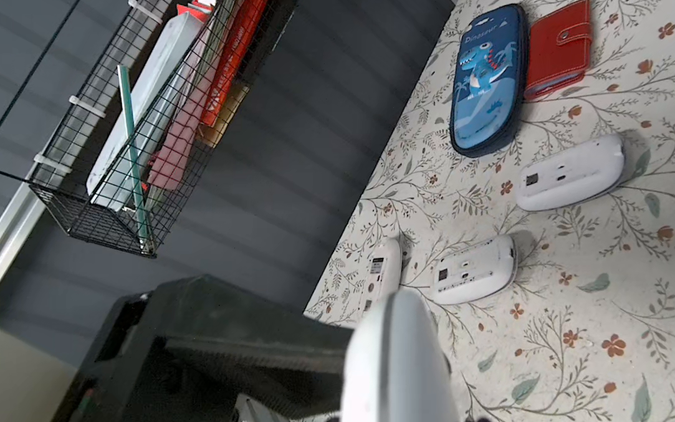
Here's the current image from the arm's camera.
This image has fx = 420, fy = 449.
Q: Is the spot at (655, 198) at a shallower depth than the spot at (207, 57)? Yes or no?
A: yes
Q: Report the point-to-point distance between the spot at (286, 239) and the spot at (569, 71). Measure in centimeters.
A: 47.4
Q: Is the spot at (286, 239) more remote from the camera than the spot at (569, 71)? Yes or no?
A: yes
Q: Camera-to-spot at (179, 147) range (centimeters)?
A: 47.2
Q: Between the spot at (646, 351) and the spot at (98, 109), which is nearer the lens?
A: spot at (646, 351)
